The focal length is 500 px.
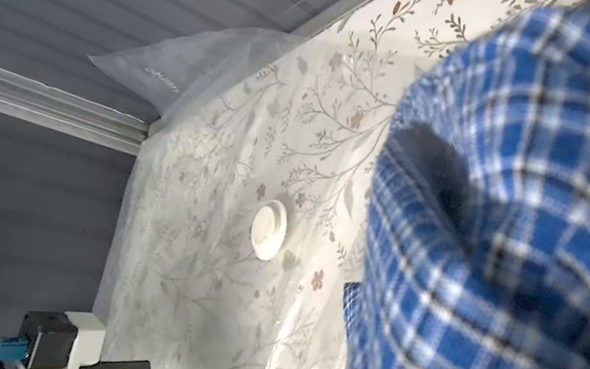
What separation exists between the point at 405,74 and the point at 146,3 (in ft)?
1.126

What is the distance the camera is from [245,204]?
0.572 m

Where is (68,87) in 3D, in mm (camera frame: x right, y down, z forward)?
(-330, -132, 875)

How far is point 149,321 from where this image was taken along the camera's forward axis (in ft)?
2.284

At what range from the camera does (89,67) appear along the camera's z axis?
31.48 inches

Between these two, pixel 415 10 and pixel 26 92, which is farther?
pixel 26 92

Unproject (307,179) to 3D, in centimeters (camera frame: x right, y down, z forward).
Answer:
(1.6, -0.3, 48.4)

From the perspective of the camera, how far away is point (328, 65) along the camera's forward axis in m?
0.506

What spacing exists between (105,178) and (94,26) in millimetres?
282

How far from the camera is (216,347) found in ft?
1.774

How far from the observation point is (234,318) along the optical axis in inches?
20.69

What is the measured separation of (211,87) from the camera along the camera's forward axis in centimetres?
71.3

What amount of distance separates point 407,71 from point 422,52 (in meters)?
0.018

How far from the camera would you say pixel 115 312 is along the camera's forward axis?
808 mm

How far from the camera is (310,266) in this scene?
44.6cm

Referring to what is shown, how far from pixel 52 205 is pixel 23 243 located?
0.214 ft

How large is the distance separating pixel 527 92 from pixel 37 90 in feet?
2.994

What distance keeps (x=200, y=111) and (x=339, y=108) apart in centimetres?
31.9

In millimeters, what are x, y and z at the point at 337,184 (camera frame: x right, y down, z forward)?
(40, 1, 444)
